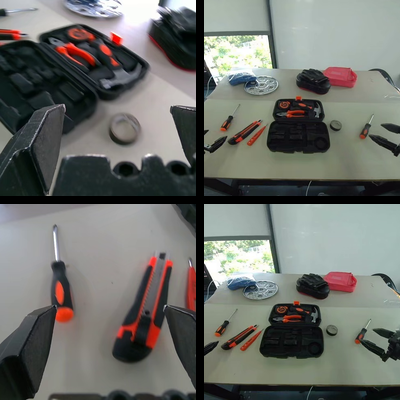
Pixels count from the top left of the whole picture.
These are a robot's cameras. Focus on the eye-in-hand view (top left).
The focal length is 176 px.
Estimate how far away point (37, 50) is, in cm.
35.5
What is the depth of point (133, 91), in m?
0.32
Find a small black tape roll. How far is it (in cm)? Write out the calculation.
Position in the image: (124, 128)
Edges: (109, 128), (141, 128)
Apparent span = 141 − 109 = 32 px
Actual span ≈ 4.9 cm
Distance = focal length × actual span / apparent span = 176 × 4.9 / 32 = 27.0 cm
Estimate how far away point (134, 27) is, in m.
0.51
